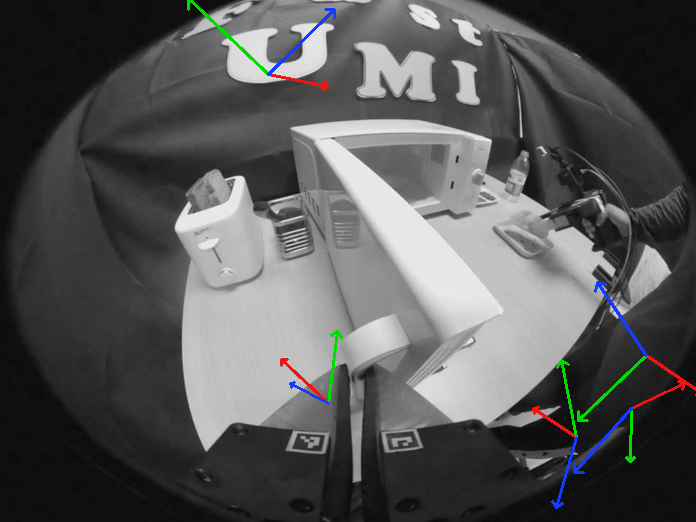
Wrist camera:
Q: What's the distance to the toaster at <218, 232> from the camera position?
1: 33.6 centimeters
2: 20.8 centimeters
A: 1
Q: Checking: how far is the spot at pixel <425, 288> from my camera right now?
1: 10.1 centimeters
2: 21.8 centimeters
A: 1
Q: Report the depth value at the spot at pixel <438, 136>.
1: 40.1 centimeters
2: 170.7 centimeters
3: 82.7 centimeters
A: 1
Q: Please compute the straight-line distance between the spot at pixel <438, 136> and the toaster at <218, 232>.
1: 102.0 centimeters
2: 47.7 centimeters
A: 2
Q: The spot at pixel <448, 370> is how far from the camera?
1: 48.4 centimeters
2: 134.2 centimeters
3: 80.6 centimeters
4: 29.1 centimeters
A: 4
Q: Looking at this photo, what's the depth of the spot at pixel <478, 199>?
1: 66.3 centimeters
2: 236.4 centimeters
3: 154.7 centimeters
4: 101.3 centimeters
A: 1
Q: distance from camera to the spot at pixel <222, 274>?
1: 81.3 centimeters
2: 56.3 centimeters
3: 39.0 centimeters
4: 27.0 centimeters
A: 3
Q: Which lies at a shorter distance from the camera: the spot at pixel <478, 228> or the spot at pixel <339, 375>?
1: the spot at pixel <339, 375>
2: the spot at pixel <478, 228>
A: 1
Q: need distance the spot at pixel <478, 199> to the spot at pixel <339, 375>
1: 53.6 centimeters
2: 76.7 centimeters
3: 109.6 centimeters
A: 2
